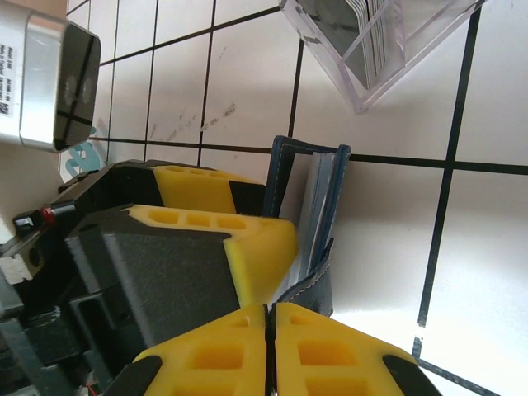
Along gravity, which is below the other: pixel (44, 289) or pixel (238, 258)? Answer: pixel (238, 258)
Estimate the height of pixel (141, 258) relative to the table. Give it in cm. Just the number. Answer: 12.8
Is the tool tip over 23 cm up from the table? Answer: No
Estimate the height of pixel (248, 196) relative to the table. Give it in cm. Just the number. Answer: 4.6
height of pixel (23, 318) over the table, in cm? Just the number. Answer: 15.1
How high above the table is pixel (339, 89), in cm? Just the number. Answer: 0.0
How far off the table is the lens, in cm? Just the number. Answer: 17.5
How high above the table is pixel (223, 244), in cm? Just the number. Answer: 10.9
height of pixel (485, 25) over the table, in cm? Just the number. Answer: 0.0
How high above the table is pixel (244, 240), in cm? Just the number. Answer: 10.2
